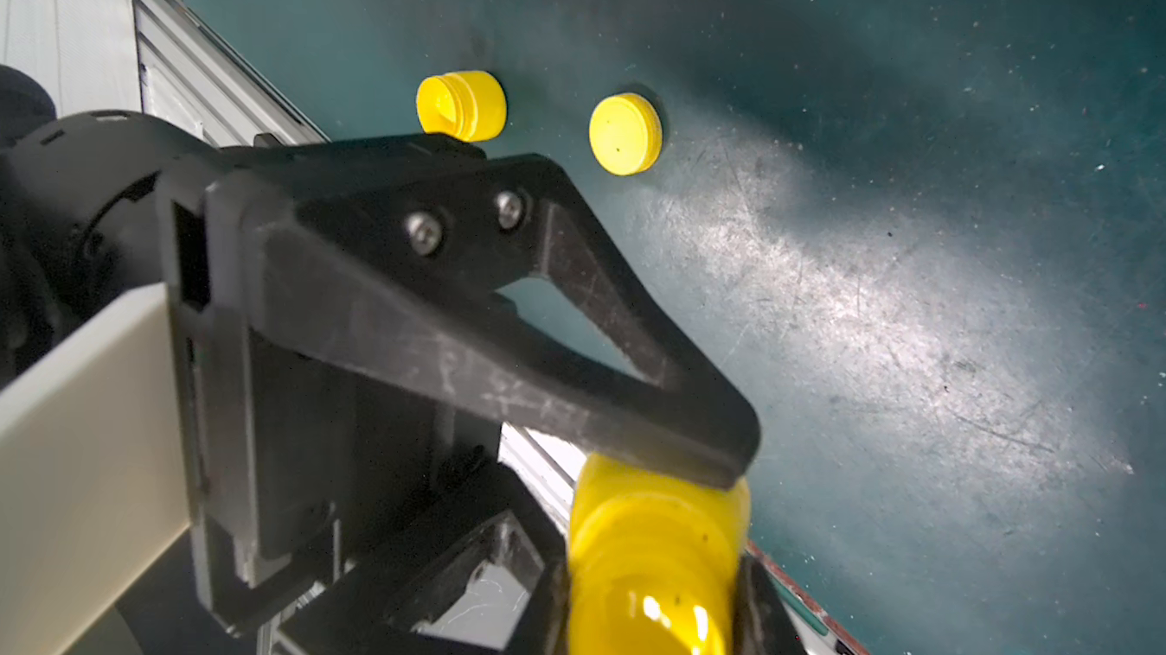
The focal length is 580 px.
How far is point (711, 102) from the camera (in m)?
0.246
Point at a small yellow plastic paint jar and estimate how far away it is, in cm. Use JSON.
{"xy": [651, 651], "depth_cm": 7.6}
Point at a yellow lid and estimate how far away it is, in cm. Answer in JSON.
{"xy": [622, 117], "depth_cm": 25.9}
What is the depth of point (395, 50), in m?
0.352
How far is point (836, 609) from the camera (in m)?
0.275
